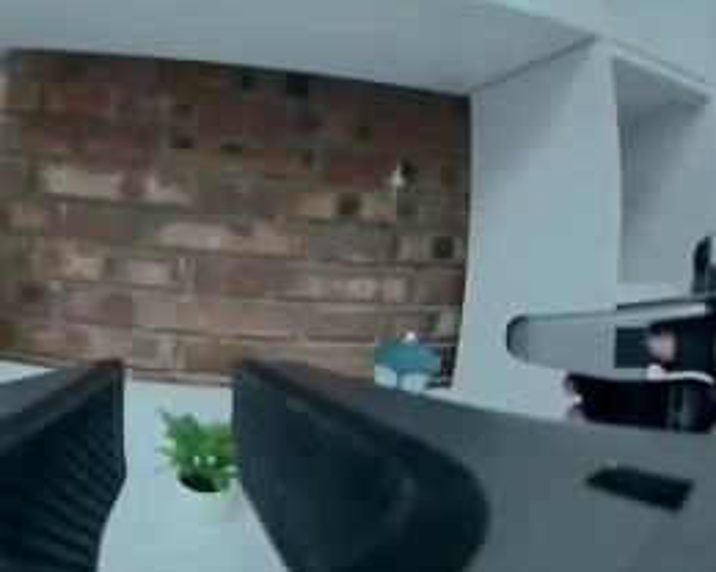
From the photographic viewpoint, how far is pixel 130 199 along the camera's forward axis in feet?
1.707

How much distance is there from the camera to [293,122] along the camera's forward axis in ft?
1.969

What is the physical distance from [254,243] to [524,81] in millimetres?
426

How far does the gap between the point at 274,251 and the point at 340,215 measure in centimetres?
11.7

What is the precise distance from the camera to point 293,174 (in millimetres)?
615

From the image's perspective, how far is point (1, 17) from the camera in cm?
27.1

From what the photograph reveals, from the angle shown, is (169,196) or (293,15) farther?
(169,196)

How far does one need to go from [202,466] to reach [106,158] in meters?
0.420

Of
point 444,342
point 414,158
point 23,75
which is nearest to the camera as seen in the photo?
point 23,75

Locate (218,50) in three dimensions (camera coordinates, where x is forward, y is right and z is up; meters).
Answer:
(0.435, -0.153, 0.284)

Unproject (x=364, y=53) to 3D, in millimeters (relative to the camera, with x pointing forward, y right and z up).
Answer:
(467, 25, 271)

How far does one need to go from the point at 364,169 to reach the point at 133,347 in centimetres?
44.6

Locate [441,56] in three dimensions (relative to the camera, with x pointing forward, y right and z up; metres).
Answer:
(0.481, 0.118, 0.264)

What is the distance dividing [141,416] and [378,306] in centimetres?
38.9

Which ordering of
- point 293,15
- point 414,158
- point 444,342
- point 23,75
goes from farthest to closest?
point 444,342 > point 414,158 > point 23,75 > point 293,15

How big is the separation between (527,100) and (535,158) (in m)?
0.073

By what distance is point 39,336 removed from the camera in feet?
1.648

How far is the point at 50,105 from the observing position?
44.0 cm

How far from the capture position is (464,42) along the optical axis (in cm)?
43.9

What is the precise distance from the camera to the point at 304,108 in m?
0.604

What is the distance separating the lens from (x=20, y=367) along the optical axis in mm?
438

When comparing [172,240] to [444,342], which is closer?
[172,240]

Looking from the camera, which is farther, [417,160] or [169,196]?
[417,160]
